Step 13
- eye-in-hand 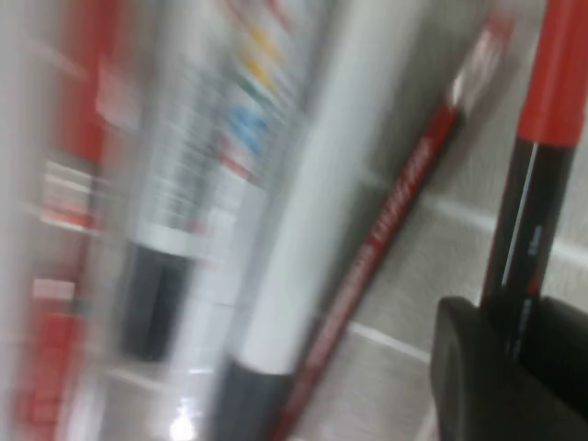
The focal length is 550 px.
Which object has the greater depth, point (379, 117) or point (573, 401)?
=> point (379, 117)
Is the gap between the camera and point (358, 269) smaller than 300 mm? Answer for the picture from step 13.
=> yes
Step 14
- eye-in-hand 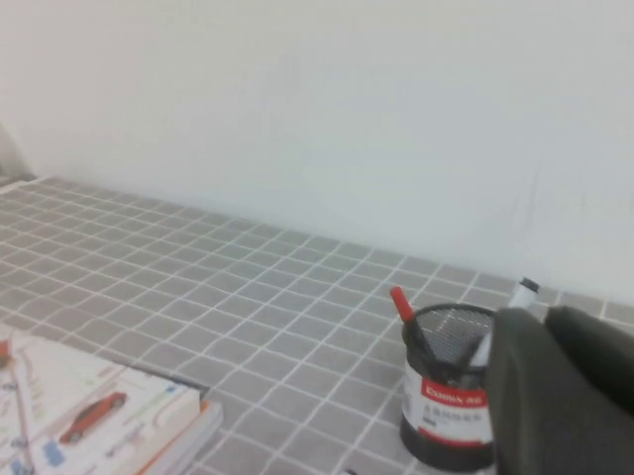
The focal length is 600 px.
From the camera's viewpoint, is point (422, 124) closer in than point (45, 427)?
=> no
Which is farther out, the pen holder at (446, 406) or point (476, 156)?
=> point (476, 156)
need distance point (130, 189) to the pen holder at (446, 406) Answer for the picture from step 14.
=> 781 mm
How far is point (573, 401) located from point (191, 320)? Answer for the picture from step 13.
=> 93 mm
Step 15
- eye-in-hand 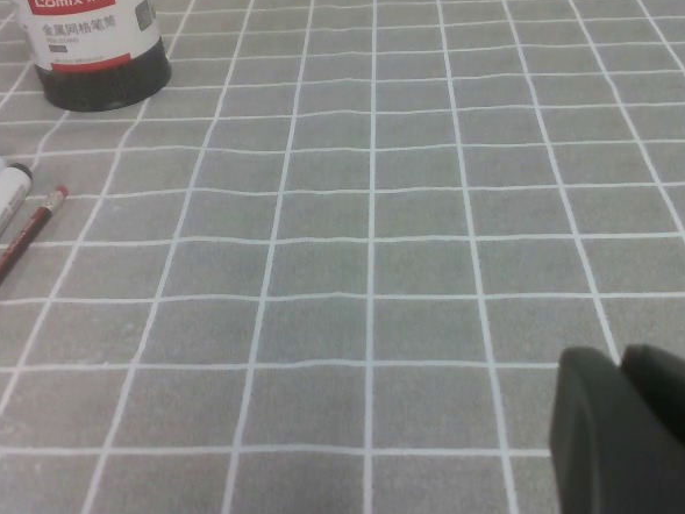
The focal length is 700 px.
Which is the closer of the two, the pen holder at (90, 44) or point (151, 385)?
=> point (151, 385)
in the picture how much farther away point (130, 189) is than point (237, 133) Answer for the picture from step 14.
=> 176 mm
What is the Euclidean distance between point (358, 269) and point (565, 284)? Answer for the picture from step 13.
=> 56 mm
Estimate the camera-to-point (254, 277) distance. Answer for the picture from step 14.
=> 767 mm
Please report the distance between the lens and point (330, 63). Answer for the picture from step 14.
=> 762 mm
